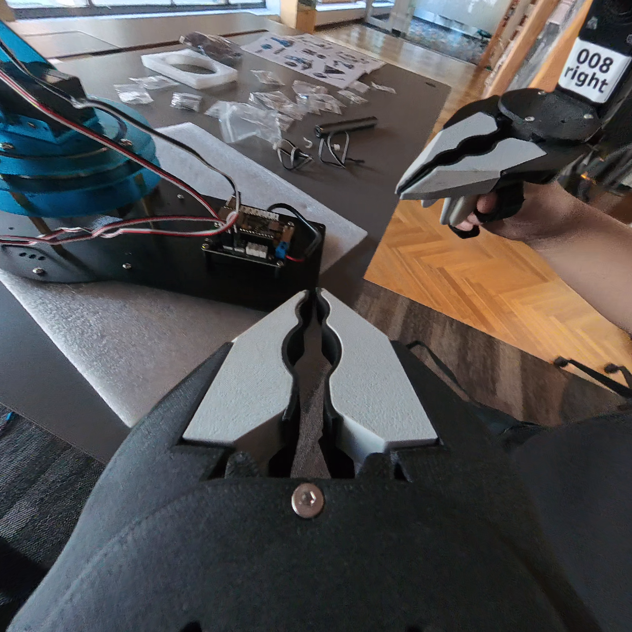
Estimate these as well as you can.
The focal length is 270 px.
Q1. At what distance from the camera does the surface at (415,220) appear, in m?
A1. Depth: 2.310 meters.

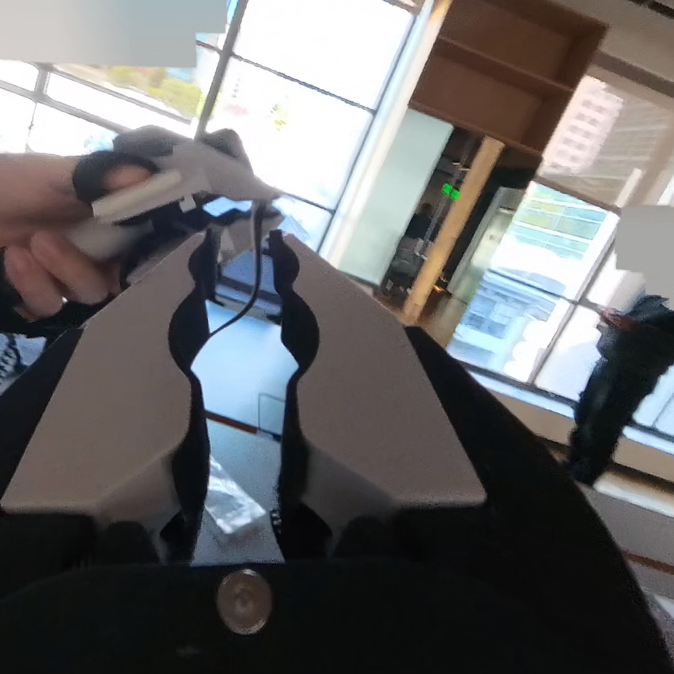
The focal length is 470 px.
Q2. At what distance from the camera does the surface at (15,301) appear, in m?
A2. Depth: 0.199 meters.

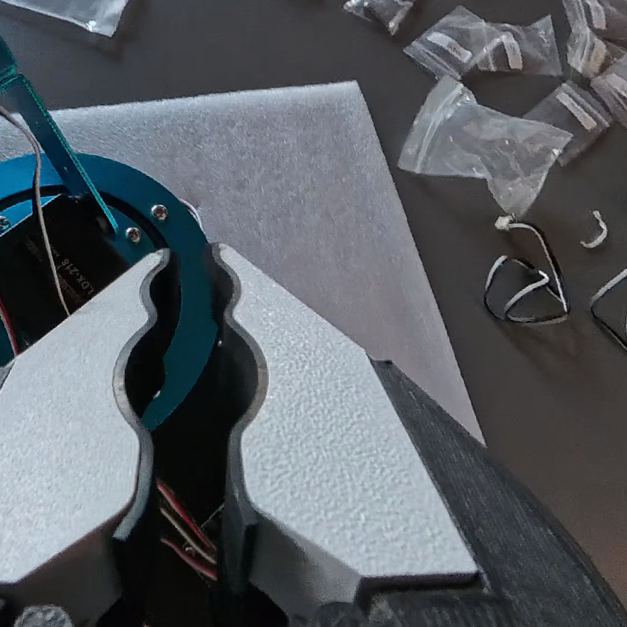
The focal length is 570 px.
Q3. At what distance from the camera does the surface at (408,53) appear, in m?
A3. Depth: 0.396 meters.

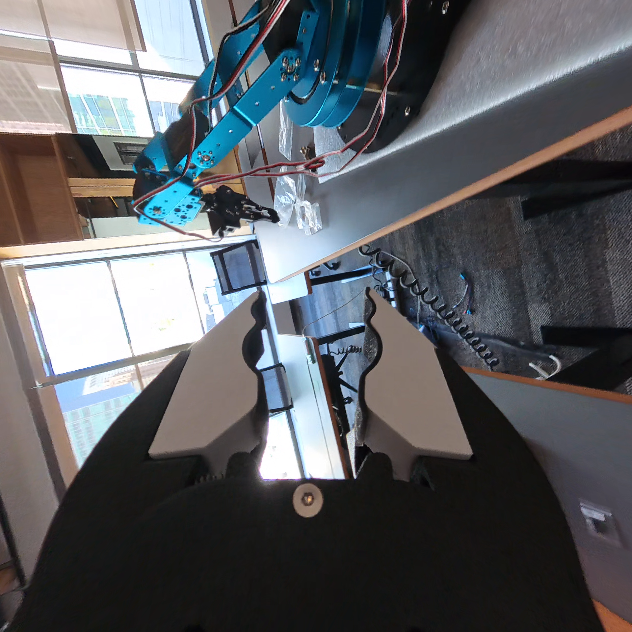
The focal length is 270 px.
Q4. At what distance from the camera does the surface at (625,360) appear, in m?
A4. Depth: 0.693 meters.

